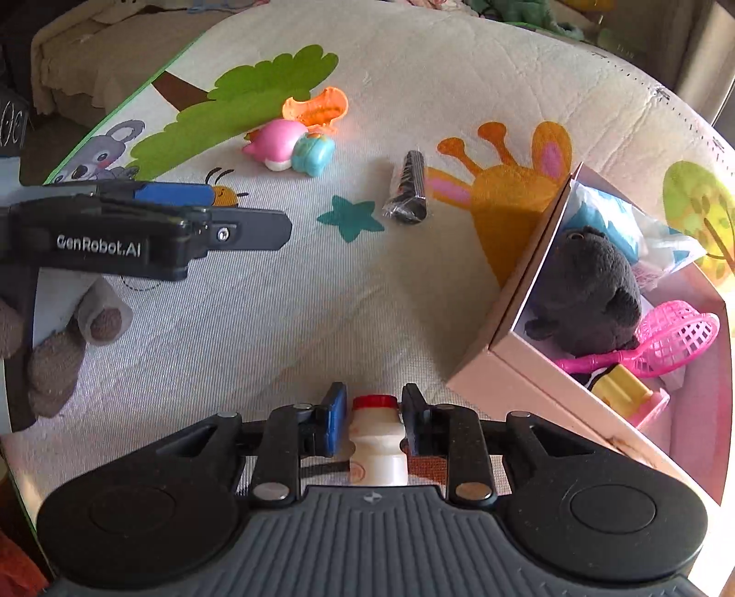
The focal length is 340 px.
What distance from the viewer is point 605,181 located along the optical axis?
0.218 metres

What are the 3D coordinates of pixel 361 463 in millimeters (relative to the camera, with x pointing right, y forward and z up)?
(-4, 114, -55)

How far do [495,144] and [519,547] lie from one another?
0.339m

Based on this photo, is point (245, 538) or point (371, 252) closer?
point (245, 538)

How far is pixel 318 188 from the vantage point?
0.824 feet

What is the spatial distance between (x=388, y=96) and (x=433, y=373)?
0.290 metres

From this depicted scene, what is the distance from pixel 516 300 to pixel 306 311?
4.59 inches

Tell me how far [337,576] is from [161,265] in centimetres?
9.4

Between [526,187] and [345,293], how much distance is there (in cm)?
20.9

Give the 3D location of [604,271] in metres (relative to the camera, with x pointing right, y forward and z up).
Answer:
(0.123, 0.151, 0.021)

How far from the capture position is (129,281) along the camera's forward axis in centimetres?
18.7

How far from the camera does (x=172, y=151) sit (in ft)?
0.843

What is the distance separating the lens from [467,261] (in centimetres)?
23.6

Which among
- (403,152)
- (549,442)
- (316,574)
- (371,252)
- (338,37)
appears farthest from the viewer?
(338,37)

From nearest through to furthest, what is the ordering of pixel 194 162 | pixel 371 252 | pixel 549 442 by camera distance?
pixel 549 442
pixel 371 252
pixel 194 162

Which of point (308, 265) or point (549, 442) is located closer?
point (549, 442)

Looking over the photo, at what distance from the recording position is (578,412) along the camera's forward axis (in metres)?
0.130

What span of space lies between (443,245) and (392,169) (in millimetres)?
89

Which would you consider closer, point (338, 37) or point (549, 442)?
point (549, 442)

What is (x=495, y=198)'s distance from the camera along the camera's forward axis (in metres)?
0.278

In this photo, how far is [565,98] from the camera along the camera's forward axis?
0.262 metres

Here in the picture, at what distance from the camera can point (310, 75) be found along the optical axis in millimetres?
326

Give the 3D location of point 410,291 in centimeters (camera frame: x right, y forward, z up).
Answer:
(2.4, 21.6, 1.2)
